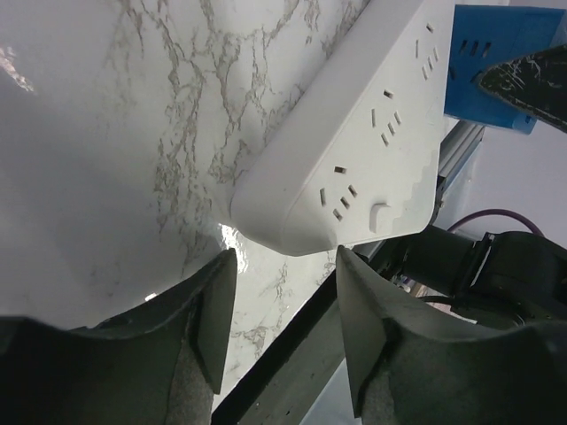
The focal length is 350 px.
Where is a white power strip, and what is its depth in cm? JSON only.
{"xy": [345, 174], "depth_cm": 14.3}
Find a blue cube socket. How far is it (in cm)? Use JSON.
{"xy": [491, 34], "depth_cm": 18.3}
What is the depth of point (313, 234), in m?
0.139
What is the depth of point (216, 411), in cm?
20.6
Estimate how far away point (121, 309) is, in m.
0.119
